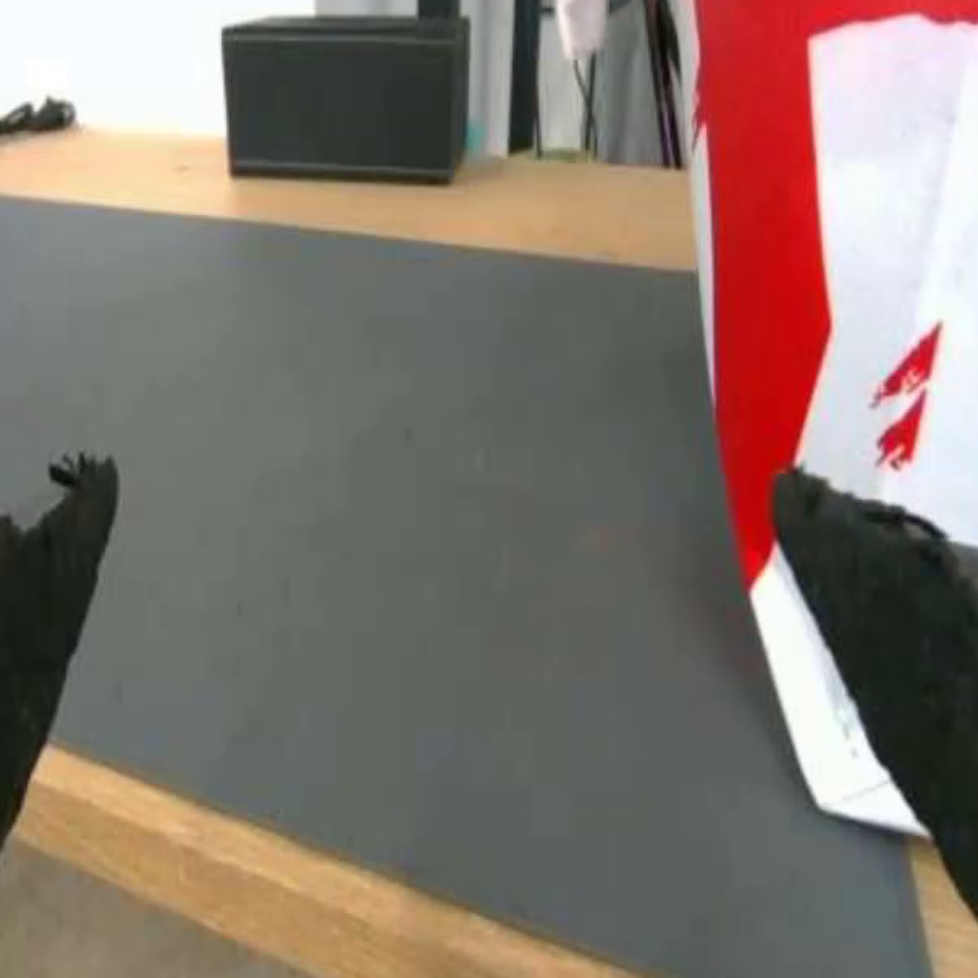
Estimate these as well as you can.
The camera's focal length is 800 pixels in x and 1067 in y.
the black box size along longest axis (inches): 8.2
